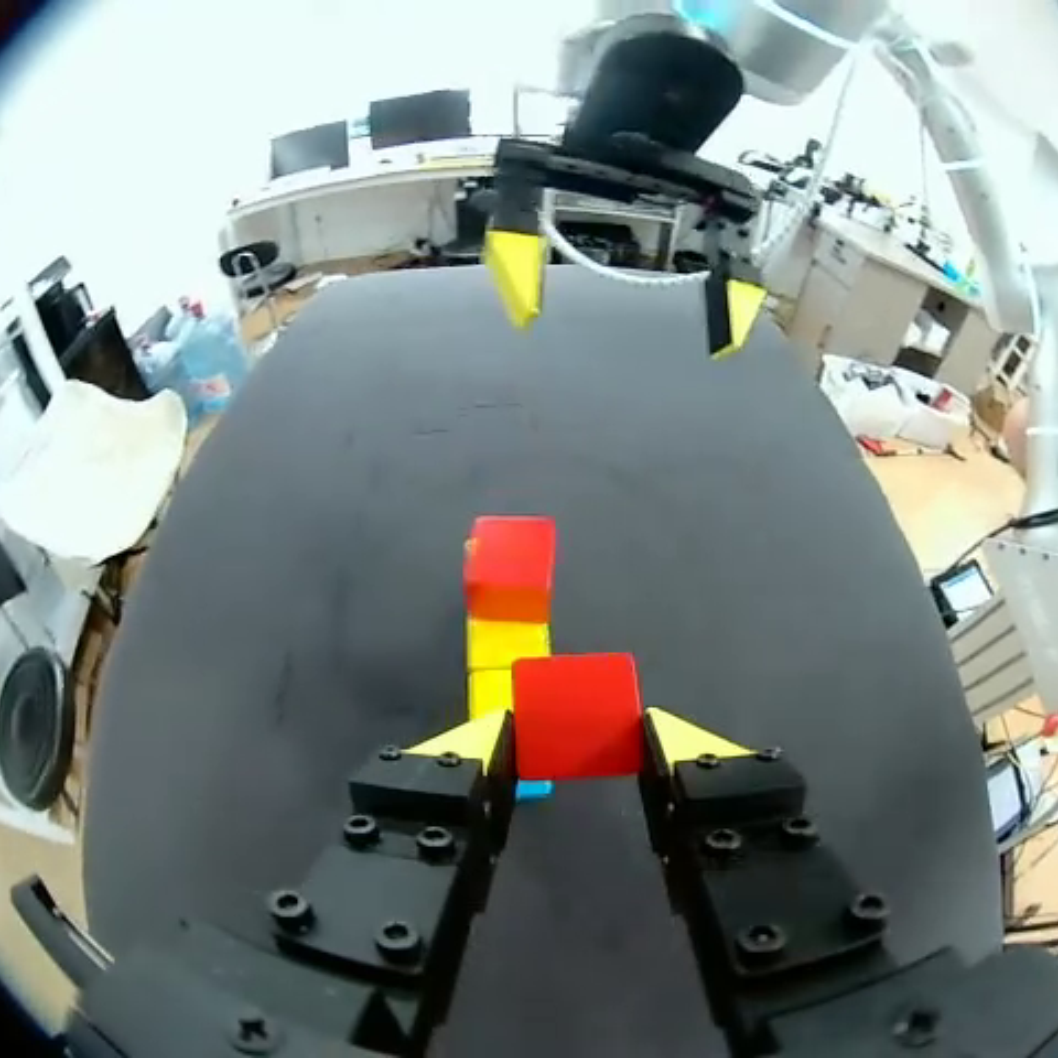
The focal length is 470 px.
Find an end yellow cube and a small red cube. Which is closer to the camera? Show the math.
End yellow cube: pixel (494, 640), depth ≈ 18.0 cm
Small red cube: pixel (578, 706), depth ≈ 10.8 cm
Compare the depths: 10.8 < 18.0
Closer: small red cube
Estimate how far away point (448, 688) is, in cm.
25.4
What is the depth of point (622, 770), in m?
0.102
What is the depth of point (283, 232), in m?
2.194
